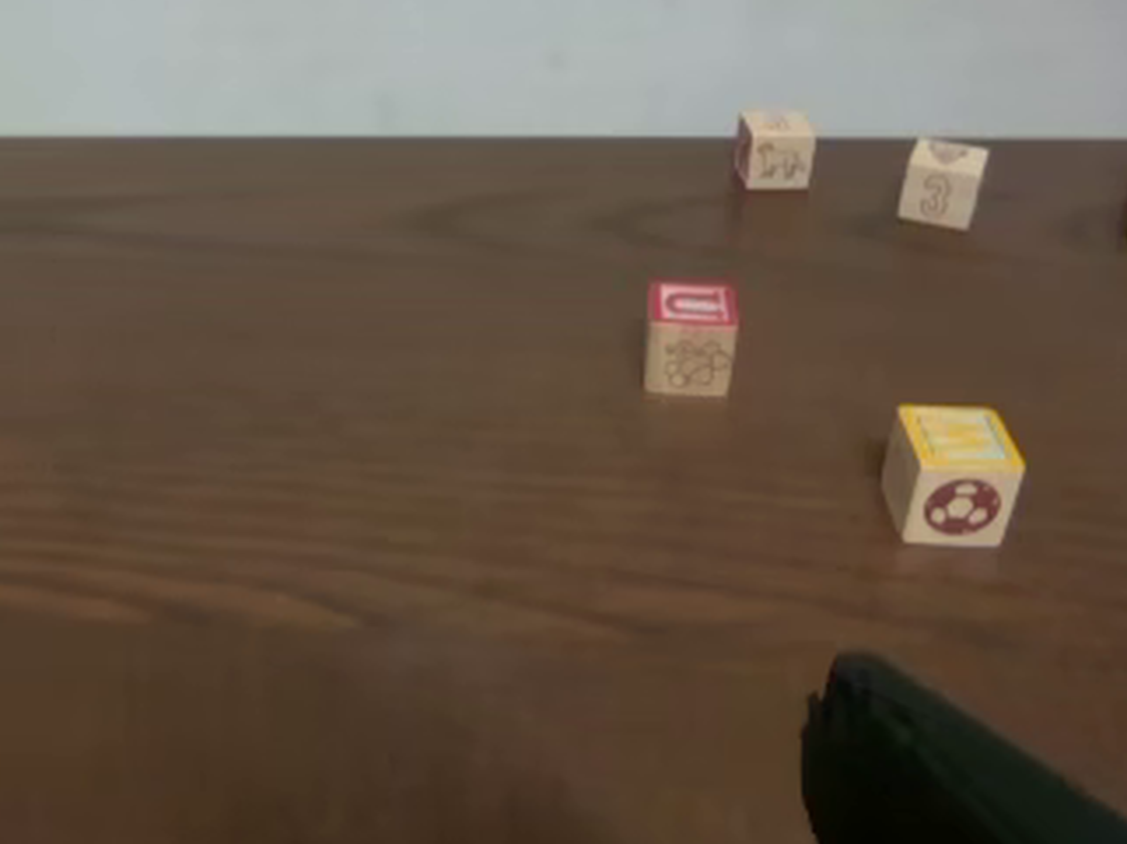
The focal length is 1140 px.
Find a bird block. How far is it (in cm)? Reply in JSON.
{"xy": [953, 478], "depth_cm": 32.4}
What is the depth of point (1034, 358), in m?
0.41
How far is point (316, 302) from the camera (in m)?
0.47
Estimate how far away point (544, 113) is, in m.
0.60
